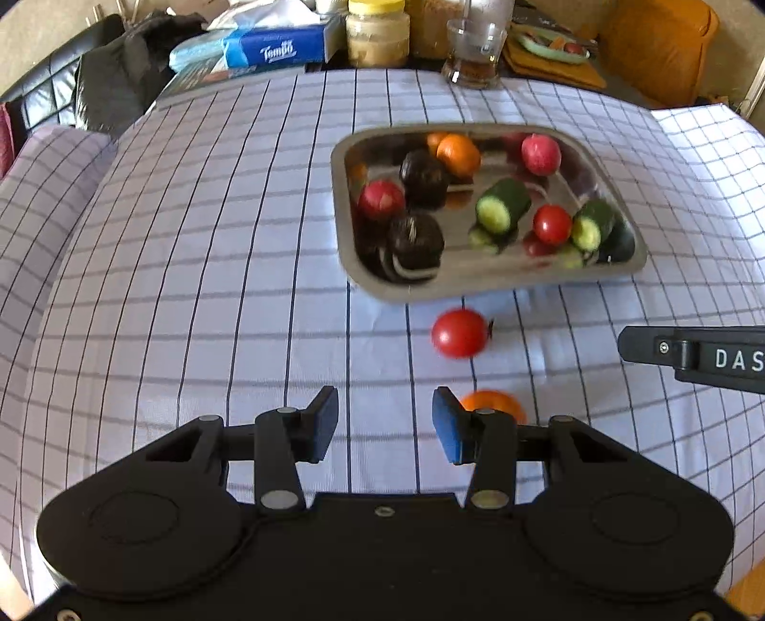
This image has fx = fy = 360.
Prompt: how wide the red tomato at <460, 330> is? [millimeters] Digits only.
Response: 37

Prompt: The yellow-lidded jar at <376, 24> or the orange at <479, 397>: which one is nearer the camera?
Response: orange

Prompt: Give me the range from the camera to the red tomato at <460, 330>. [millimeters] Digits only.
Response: 216

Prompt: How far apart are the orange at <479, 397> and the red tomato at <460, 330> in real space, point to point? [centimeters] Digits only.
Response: 4.3

